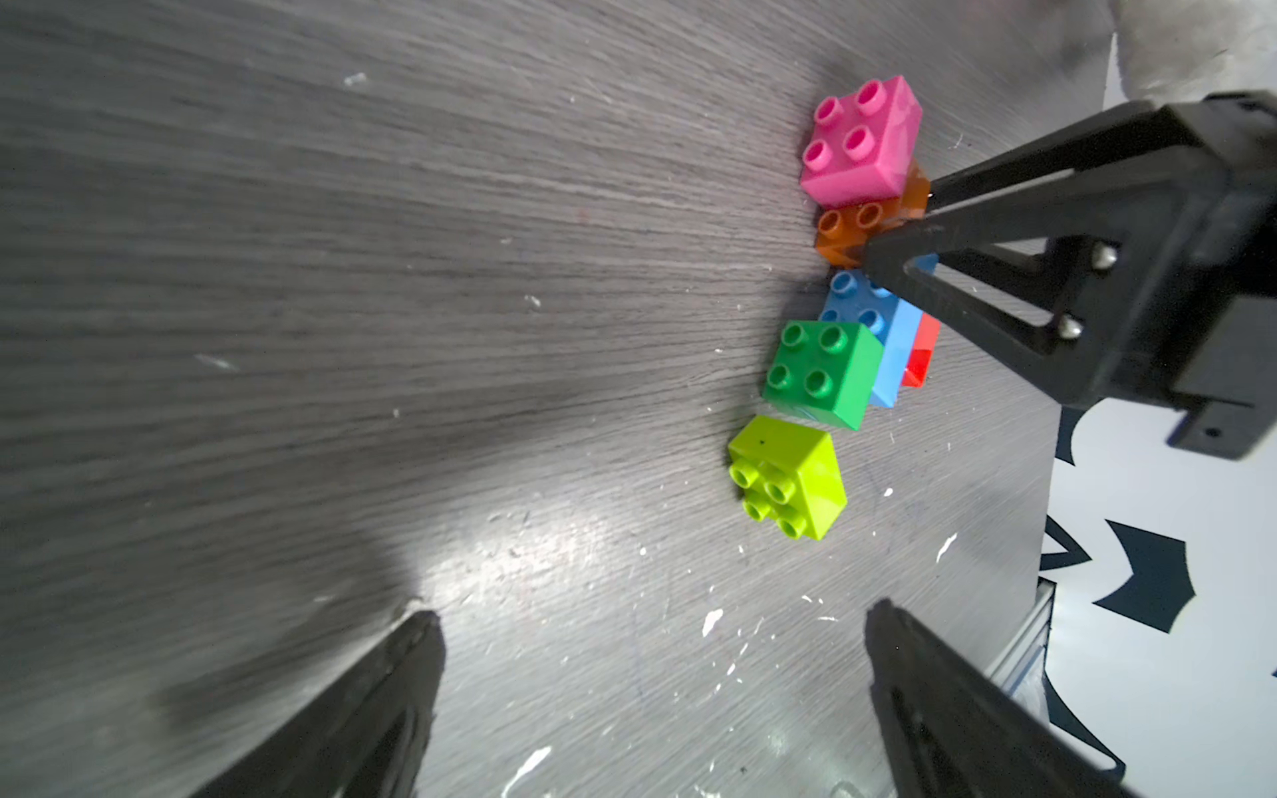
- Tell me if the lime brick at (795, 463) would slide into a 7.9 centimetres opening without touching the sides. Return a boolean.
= True
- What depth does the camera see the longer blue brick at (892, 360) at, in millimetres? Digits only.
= 166
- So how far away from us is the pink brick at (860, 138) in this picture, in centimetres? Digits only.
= 15.2
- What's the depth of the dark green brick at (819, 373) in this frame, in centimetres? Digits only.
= 15.3
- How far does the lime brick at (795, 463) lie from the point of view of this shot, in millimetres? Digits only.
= 143
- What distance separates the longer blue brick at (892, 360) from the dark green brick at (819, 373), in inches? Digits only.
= 1.4
